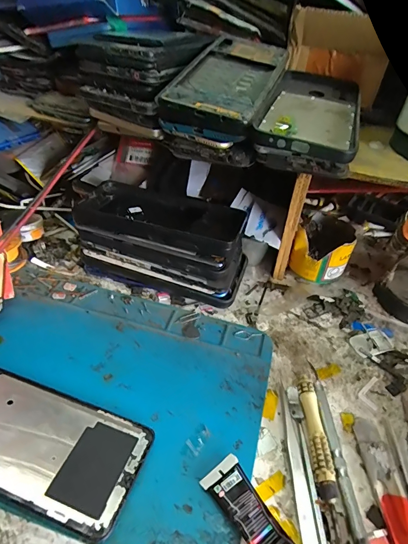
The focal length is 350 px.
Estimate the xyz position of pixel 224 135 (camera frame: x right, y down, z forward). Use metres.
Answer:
(0.016, -0.107, 0.273)

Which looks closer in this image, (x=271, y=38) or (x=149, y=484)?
(x=149, y=484)

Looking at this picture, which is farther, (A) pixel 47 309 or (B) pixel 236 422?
(A) pixel 47 309

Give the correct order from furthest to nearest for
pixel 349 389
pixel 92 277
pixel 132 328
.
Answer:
pixel 92 277, pixel 132 328, pixel 349 389

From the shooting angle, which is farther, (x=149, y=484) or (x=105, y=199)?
(x=105, y=199)

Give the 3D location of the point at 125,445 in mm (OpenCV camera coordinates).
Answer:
(-56, 124, 249)

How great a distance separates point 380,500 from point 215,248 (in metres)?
0.225

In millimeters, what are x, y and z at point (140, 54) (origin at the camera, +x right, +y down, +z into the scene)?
(-48, -165, 265)

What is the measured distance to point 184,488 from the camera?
0.236 meters

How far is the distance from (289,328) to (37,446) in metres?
0.239

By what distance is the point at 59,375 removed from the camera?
0.959ft

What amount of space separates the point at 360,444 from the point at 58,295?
30.8 cm

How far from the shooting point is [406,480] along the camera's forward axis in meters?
0.247

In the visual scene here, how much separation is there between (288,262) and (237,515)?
0.260 m

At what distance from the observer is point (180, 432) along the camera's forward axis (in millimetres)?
264

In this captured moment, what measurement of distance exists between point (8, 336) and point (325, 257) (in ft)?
1.062

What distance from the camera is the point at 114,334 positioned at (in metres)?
0.330

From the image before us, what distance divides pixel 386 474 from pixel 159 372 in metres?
0.186

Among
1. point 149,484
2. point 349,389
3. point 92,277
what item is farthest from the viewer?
point 92,277

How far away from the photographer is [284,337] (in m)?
0.343

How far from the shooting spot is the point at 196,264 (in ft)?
1.083

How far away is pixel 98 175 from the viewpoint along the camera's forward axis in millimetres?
437

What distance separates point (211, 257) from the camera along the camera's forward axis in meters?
0.327
